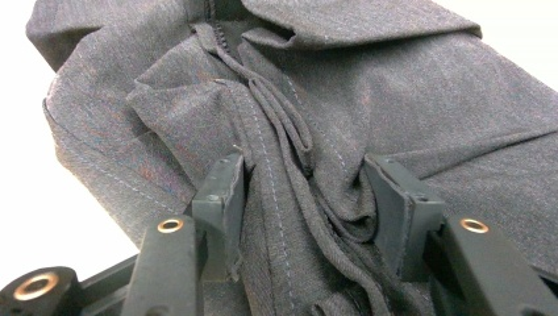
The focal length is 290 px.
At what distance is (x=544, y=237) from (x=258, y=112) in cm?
10.8

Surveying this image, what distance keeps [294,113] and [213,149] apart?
0.118 feet

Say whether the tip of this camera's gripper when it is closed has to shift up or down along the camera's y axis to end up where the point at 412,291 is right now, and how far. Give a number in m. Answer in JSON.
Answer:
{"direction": "down", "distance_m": 0.036}

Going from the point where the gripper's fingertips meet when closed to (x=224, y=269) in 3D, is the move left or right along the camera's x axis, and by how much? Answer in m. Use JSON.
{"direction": "left", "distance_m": 0.023}

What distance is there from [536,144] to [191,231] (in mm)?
135

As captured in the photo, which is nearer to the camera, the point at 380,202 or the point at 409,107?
the point at 380,202

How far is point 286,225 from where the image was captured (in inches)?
3.65

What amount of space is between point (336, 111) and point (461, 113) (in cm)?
5.4

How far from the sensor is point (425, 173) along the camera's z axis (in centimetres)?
11.2

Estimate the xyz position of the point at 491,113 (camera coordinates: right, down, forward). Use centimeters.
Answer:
(9.3, -1.9, 12.4)

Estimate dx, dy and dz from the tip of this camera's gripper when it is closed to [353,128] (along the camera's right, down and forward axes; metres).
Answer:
(0.023, -0.019, 0.010)

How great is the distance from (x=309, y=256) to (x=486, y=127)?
0.094 metres

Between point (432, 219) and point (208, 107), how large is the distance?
90 mm

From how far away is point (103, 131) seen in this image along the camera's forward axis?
12.5cm

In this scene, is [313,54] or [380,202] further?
[313,54]

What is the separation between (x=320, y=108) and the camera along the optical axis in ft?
0.439

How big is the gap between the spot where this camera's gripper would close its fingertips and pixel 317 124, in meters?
0.026

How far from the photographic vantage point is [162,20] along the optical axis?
15.8 centimetres

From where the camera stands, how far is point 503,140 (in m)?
0.114

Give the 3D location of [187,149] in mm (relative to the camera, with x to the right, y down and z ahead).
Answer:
(-35, -3, 110)

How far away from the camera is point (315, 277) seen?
0.090 metres

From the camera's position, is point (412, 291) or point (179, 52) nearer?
point (412, 291)

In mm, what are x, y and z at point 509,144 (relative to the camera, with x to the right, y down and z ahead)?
(94, -6, 116)

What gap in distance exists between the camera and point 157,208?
103 mm

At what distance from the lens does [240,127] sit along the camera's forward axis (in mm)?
112
